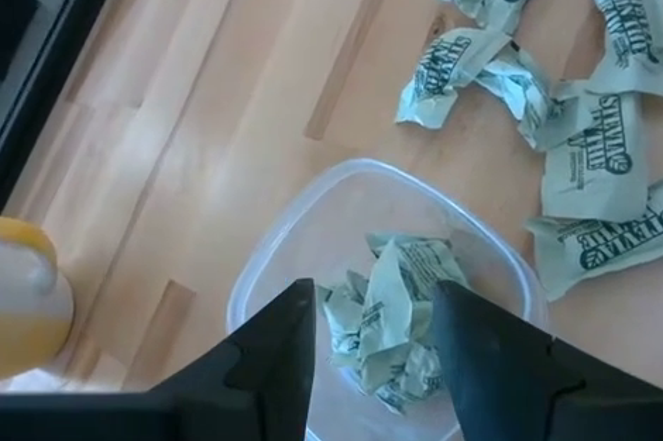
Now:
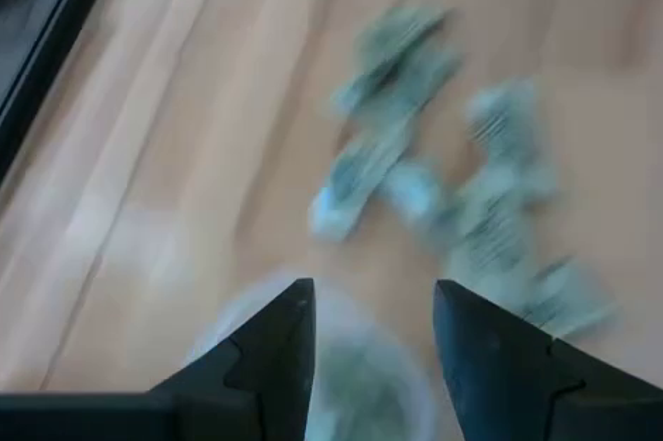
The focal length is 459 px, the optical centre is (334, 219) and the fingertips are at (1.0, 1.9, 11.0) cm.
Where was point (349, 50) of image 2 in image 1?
out of view
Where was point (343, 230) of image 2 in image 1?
[433, 123]
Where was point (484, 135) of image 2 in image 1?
[603, 29]
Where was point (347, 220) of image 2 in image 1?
[437, 114]
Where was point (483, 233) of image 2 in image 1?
[592, 134]
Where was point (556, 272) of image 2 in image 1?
out of view
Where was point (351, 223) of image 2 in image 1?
[442, 116]
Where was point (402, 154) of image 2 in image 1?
[504, 47]
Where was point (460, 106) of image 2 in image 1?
out of view
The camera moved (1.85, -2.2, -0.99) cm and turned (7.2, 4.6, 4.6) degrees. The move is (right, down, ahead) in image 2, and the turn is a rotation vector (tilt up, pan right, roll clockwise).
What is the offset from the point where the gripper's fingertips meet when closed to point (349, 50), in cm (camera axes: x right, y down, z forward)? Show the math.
In image 1: out of view, so can't triangulate
Depth by eye ~ 25.8 cm
Right of the camera = (x - centre x) * depth / focal length = (349 - 334) * 25.8 / 459 = 0.8 cm
Down from the camera = (y - centre y) * depth / focal length = (50 - 219) * 25.8 / 459 = -9.5 cm
Offset = (right, down, depth) - fingertips = (0.8, -9.5, 25.8) - (1.0, 1.9, 11.0) = (-0.2, -11.4, 14.8) cm
If I closed now, would that point be between the fingertips? no
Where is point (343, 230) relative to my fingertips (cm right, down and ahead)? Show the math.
In image 1: (433, 123)
Lens distortion: small
Corrected for the turn = (433, 123) rotated by (-7.2, -4.6, -4.6) degrees = (388, 177)
Shift in y = 177 - 230 = -53 px
Pixels from centre = 177 - 219 = -42 px
Depth = (focal length * move down - pixels from centre * move ahead) / shift = (459 * (-2.2) - (-42) * (-0.99)) / (-53) = (-1009.8 - 41.58) / (-53) = -1051.38 / (-53) = 19.8 cm
Right of the camera = (x - centre x) * depth / focal length = (343 - 334) * 19.8 / 459 = 0.4 cm
Down from the camera = (y - centre y) * depth / focal length = (230 - 219) * 19.8 / 459 = 0.5 cm
Offset = (right, down, depth) - fingertips = (0.4, 0.5, 19.8) - (1.0, 1.9, 11.0) = (-0.6, -1.4, 8.8) cm
If I closed now, would that point be between the fingertips? no
